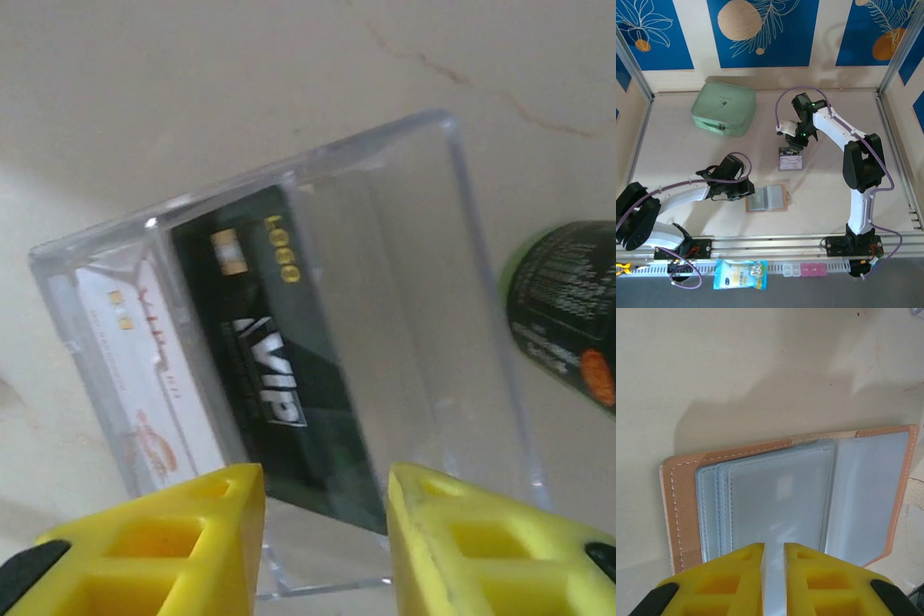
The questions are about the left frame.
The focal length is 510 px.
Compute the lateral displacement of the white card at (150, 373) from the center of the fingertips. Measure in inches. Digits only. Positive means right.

-1.9

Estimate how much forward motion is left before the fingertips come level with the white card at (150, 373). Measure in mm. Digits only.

45

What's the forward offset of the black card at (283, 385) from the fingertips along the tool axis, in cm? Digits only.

2.7

